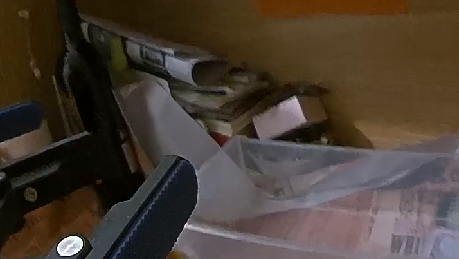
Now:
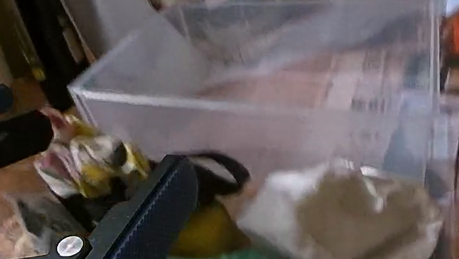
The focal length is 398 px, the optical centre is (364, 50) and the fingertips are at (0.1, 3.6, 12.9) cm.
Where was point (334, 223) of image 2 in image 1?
out of view
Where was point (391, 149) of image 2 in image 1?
out of view
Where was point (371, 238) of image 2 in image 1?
out of view
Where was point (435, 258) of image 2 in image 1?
out of view
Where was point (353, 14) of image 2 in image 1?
[390, 157]
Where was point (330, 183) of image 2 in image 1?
out of view
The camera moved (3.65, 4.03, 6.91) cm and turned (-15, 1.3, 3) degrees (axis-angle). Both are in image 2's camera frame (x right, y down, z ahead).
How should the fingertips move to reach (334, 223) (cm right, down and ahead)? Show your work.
In image 1: out of view, so can't triangulate
Depth ≈ 16.0 cm
Right of the camera ≈ -1.3 cm
Down from the camera ≈ 7.4 cm
From the fingertips = (right, down, depth) − fingertips = (-1.3, 7.4, 16.0) − (0.1, 3.6, 12.9) = (-1.4, 3.8, 3.1) cm
Is that point where the fingertips would close? no
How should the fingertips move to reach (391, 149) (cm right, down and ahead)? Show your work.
In image 1: out of view, so can't triangulate
Depth ≈ 21.0 cm
Right of the camera = (x − centre x) × depth ÷ focal length = (391 − 364) × 21.0 ÷ 398 = 1.4 cm
Down from the camera = (y − centre y) × depth ÷ focal length = (149 − 50) × 21.0 ÷ 398 = 5.2 cm
From the fingertips = (right, down, depth) − fingertips = (1.4, 5.2, 21.0) − (0.1, 3.6, 12.9) = (1.3, 1.6, 8.1) cm
Is that point where the fingertips would close? no
